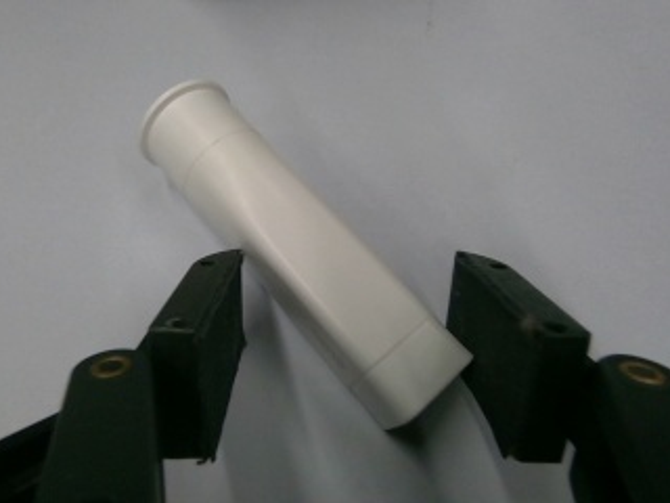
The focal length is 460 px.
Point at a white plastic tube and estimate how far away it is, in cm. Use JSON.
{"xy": [392, 353], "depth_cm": 8.0}
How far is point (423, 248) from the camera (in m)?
0.121
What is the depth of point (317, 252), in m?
0.086
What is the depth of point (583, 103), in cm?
14.3
